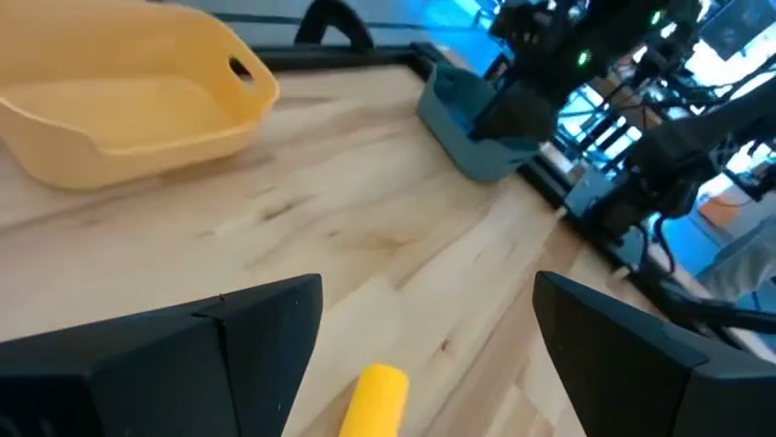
1. Are my finger tips less than 70 mm off from the yellow block located at (377,401)? (Y/N)
N
2. For the fingers to point straight at the orange tray located at (135,102), how much horizontal and vertical travel is needed in millimetres?
194 mm to the left / 41 mm up
3. camera to the orange tray located at (135,102) distance pls
Give it in millimetres.
278 mm
